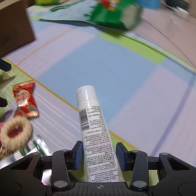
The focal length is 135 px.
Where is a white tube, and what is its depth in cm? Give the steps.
Pixel: (93, 129)
Edge pixels: (81, 140), (108, 132)
Span in the image = sqrt((108 - 81)**2 + (140 - 132)**2) = 28 px
Real span ~ 2.9 cm
Distance from the camera = focal length * real span / span in the image = 135 * 2.9 / 28 = 14.0 cm
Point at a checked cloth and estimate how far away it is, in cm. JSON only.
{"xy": [118, 75], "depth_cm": 21.9}
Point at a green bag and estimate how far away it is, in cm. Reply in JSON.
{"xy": [116, 13], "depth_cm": 22.9}
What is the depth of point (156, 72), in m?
0.225
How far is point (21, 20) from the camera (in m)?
0.204
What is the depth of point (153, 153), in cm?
16.5
